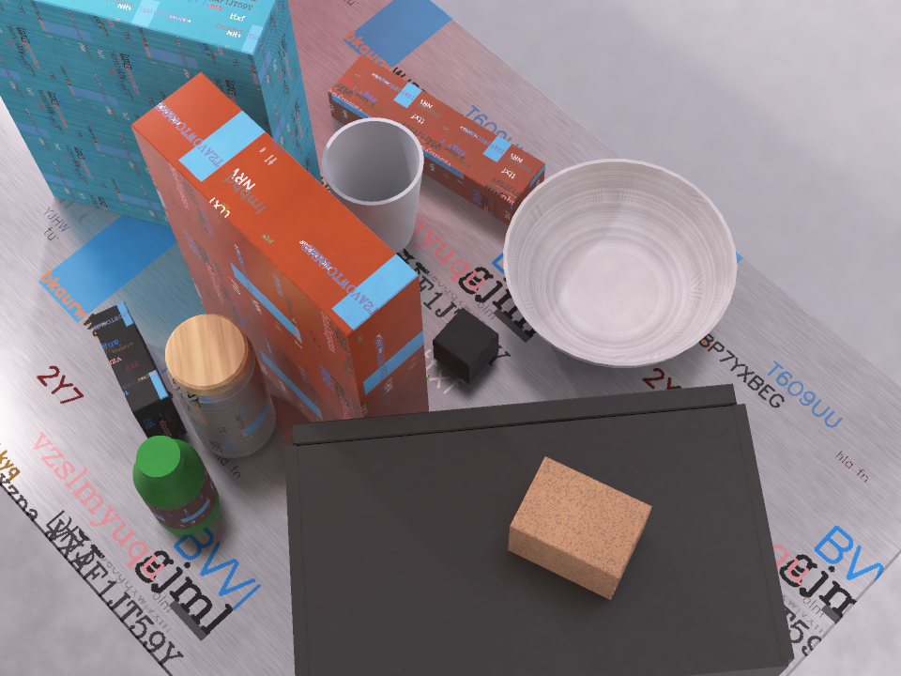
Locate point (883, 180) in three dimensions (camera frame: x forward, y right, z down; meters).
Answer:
(1.417, 0.436, -0.158)

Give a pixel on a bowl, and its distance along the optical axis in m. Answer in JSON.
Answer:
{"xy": [619, 263], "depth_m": 1.122}

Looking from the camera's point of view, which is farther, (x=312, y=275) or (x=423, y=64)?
(x=423, y=64)

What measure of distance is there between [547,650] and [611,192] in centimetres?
43.3

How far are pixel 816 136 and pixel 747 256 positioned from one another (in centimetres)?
29.8

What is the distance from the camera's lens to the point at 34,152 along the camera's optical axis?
1095 mm

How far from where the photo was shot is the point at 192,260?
1002 mm

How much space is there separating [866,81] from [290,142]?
24.07 inches

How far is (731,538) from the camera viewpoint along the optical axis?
834 mm

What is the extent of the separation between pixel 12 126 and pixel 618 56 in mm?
739

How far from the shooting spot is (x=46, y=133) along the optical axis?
3.477 feet

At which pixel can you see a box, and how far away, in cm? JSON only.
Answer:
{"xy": [442, 138], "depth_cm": 113.3}

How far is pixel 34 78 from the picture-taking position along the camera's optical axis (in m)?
0.988

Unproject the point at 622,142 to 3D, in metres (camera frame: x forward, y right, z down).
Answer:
(1.773, 0.217, -0.246)

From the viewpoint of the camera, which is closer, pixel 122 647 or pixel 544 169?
pixel 544 169

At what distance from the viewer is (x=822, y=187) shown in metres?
1.506

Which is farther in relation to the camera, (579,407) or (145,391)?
(145,391)

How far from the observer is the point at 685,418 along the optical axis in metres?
0.866

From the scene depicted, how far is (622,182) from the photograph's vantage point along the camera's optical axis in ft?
3.650
